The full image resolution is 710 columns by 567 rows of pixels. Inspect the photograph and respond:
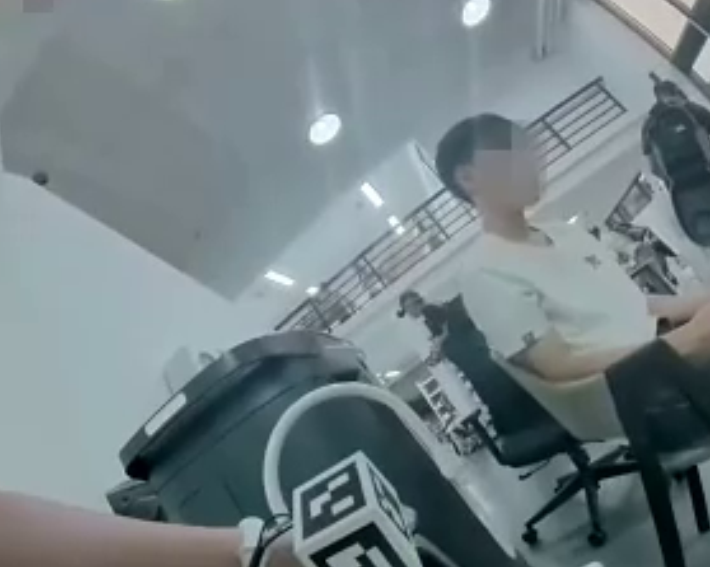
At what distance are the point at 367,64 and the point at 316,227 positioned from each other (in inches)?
97.54

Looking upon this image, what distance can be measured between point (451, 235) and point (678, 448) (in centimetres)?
517.9

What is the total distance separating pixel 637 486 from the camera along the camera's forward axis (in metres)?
1.157

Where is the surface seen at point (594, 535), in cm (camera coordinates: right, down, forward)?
(82.5, 80.0, 97.0)

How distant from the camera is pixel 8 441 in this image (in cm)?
111.2

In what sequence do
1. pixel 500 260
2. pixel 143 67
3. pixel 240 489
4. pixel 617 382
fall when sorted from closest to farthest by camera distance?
pixel 617 382 → pixel 240 489 → pixel 500 260 → pixel 143 67

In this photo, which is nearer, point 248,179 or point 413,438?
point 413,438

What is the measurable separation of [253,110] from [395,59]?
6.565 ft

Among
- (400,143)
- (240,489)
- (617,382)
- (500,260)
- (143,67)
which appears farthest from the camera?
(400,143)

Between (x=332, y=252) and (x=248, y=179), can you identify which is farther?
(x=332, y=252)

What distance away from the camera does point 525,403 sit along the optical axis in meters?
1.451

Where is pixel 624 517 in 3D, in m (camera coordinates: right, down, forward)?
(0.987, 0.778, 1.021)

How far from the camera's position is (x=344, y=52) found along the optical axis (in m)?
4.776

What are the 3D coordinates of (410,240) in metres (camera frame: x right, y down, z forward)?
(0.816, -0.650, 5.776)

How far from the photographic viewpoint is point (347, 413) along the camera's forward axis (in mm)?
680

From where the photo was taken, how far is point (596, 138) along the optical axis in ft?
16.699

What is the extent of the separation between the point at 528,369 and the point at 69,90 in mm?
4922

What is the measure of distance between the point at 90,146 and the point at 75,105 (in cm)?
51.1

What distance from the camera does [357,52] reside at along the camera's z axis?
190.79 inches

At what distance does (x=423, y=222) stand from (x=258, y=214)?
240.1 cm

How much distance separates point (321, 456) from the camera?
23.97 inches

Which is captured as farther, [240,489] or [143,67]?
[143,67]

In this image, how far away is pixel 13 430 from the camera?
1.163 metres
